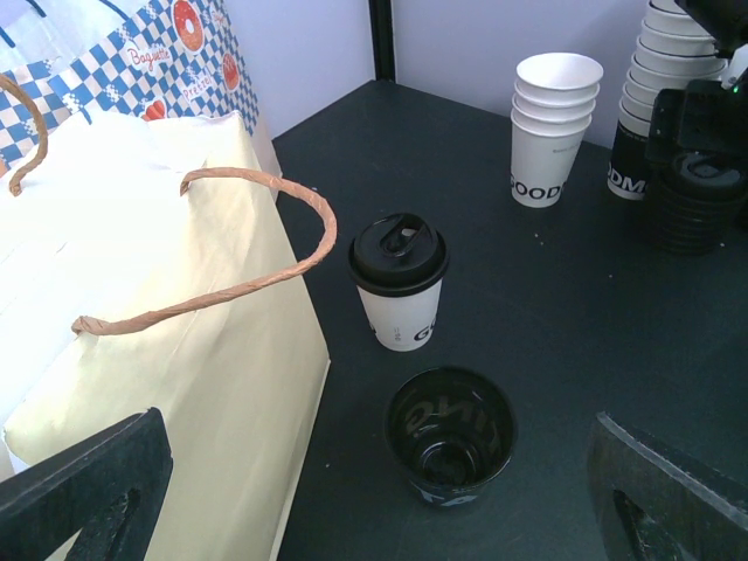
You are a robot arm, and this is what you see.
Assuming the axes x right, y down, z forward, what is the location of the black lid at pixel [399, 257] in millimeters relative to the camera? (19, -21, 373)
Report x, y, z in millimeters for the lidless black cup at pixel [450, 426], relative to the camera, with axes x right, y down, z forward. (62, 117, 377)
